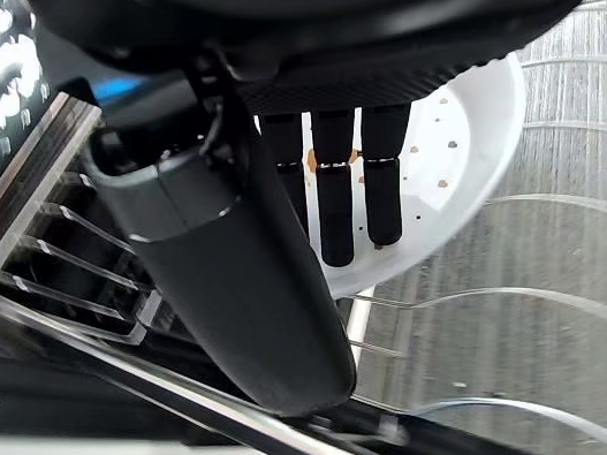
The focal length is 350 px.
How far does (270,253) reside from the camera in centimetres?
6.3

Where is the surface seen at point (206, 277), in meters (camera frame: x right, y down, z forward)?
(-0.017, 0.009, 0.061)

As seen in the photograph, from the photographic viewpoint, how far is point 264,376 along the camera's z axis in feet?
0.27

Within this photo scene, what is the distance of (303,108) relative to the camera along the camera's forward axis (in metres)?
0.08

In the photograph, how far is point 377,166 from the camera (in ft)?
0.46

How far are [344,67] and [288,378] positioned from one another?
0.07 m

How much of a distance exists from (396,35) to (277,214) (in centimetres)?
3.4

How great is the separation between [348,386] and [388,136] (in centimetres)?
8.6

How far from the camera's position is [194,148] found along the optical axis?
0.159ft

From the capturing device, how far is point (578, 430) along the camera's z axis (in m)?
0.17

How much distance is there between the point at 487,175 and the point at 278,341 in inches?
4.04

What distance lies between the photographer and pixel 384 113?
119 mm

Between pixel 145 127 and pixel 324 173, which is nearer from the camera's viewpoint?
pixel 145 127

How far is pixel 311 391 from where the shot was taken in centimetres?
9.0

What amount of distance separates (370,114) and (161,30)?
8.9cm

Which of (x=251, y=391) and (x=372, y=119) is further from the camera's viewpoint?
(x=372, y=119)

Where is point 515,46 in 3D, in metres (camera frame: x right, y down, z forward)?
(0.033, -0.028, 0.056)

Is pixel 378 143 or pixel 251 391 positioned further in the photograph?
pixel 378 143

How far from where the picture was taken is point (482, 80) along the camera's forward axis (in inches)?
6.10

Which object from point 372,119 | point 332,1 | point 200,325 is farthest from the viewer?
point 372,119

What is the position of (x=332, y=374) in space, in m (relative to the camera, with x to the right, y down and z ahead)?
(0.007, 0.038, 0.089)

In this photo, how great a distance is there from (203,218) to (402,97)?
0.172 feet

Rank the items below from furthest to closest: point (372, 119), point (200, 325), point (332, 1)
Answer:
point (372, 119), point (200, 325), point (332, 1)
